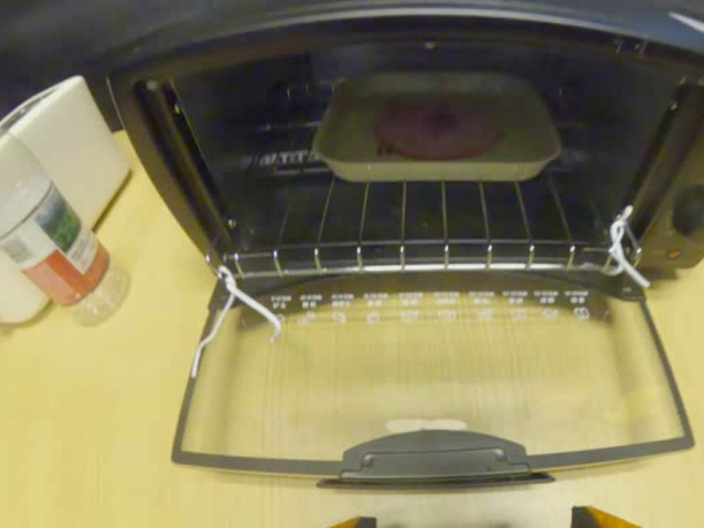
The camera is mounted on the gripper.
How far is the point at (271,232) from me, looking through this camera?
=> Approx. 302 millimeters.
Where along the depth axis is the point at (132,429), counting from the camera?
=> Approx. 246 millimeters.
Depth of the point at (322,266) from the viewer?
=> Approx. 248 millimeters.
depth from camera for the point at (640,309)
=> Approx. 213 millimeters.
For this image, determine the depth of the point at (434,150).
=> Approx. 273 millimeters.
Can you tell if the point at (291,349) is more than 400 millimeters away from the camera?
=> No.
I'd like the distance from the camera to the point at (224,280).
=> Approx. 257 millimeters.
